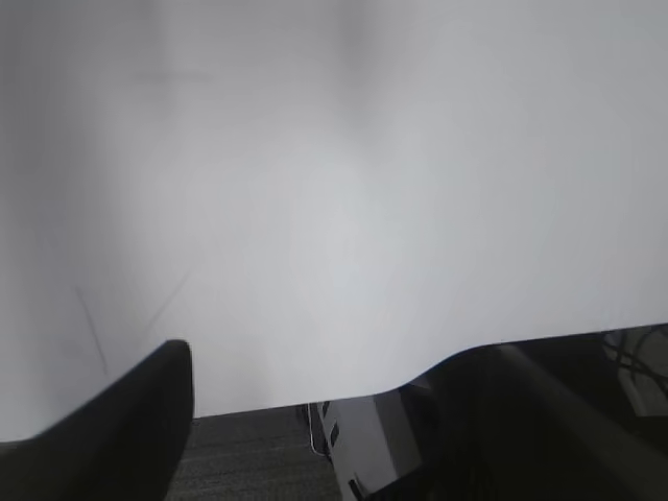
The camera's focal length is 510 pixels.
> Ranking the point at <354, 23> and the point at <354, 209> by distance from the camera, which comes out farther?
point at <354, 209>
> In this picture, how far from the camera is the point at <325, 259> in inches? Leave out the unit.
9.7
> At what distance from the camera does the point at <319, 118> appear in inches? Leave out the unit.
8.6
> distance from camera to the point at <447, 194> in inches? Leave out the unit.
9.4
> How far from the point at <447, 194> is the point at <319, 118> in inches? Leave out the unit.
2.7
